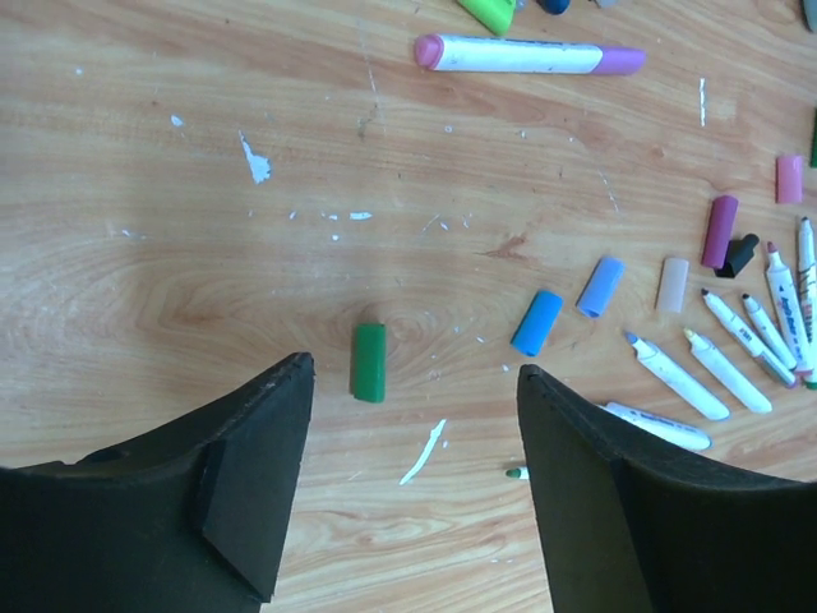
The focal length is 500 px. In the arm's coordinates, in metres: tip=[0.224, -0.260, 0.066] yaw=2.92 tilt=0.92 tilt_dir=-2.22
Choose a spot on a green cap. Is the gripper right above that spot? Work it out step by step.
Green cap: pixel (370, 335)
Spot straight below the gripper: (349, 349)
Offset right in the picture: about 0.007 m
Offset up in the picture: about 0.006 m
Picture right, in the arm's axes = (cos(yaw), sin(yaw)) = (cos(2.92), sin(2.92)) = (-0.976, 0.220)
Picture up, in the arm's axes = (-sin(yaw), cos(yaw)) = (-0.220, -0.976)
Move = offset right * picture right + offset up * picture up = 0.007 * (-0.976, 0.220) + 0.006 * (-0.220, -0.976) = (-0.008, -0.004) m
Goal = tip + move = (0.224, -0.260) + (-0.008, -0.004) = (0.216, -0.264) m
Distance to move = sqrt((-0.008)^2 + (-0.004)^2) = 0.009 m
Lined up (within 0.02 m)? 0.009 < 0.02, so yes
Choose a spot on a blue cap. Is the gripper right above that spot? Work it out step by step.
Blue cap: pixel (540, 318)
Spot straight below the gripper: (349, 349)
Offset right in the picture: about 0.092 m
Offset up in the picture: about 0.011 m
Picture right, in the arm's axes = (cos(yaw), sin(yaw)) = (cos(2.92), sin(2.92)) = (-0.976, 0.220)
Picture up, in the arm's axes = (-sin(yaw), cos(yaw)) = (-0.220, -0.976)
Move = offset right * picture right + offset up * picture up = 0.092 * (-0.976, 0.220) + 0.011 * (-0.220, -0.976) = (-0.092, 0.010) m
Goal = tip + move = (0.224, -0.260) + (-0.092, 0.010) = (0.132, -0.250) m
Distance to move = sqrt((-0.092)^2 + 0.010^2) = 0.093 m
Lined up (within 0.02 m)? 0.093 >= 0.02, so no
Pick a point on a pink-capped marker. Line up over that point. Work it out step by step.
Pink-capped marker: pixel (438, 51)
Spot straight below the gripper: (349, 349)
Offset right in the picture: about 0.029 m
Offset up in the picture: about 0.115 m
Picture right, in the arm's axes = (cos(yaw), sin(yaw)) = (cos(2.92), sin(2.92)) = (-0.976, 0.220)
Picture up, in the arm's axes = (-sin(yaw), cos(yaw)) = (-0.220, -0.976)
Move = offset right * picture right + offset up * picture up = 0.029 * (-0.976, 0.220) + 0.115 * (-0.220, -0.976) = (-0.054, -0.106) m
Goal = tip + move = (0.224, -0.260) + (-0.054, -0.106) = (0.170, -0.366) m
Distance to move = sqrt((-0.054)^2 + (-0.106)^2) = 0.119 m
Lined up to begin with (within 0.02 m)? 0.119 >= 0.02, so no
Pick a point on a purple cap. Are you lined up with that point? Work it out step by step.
Purple cap: pixel (724, 207)
Spot straight below the gripper: (349, 349)
Offset right in the picture: about 0.227 m
Offset up in the picture: about 0.074 m
Picture right, in the arm's axes = (cos(yaw), sin(yaw)) = (cos(2.92), sin(2.92)) = (-0.976, 0.220)
Picture up, in the arm's axes = (-sin(yaw), cos(yaw)) = (-0.220, -0.976)
Move = offset right * picture right + offset up * picture up = 0.227 * (-0.976, 0.220) + 0.074 * (-0.220, -0.976) = (-0.238, -0.022) m
Goal = tip + move = (0.224, -0.260) + (-0.238, -0.022) = (-0.014, -0.282) m
Distance to move = sqrt((-0.238)^2 + (-0.022)^2) = 0.239 m
Lined up (within 0.02 m)? 0.239 >= 0.02, so no
